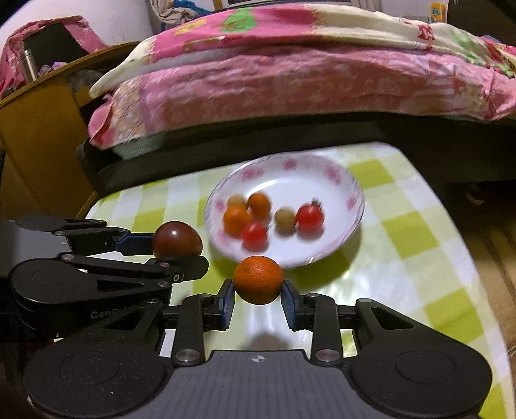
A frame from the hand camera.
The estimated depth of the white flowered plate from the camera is 31.5cm.
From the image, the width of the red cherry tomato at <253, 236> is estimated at 2.7cm.
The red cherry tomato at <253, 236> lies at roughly 24.3cm from the camera.
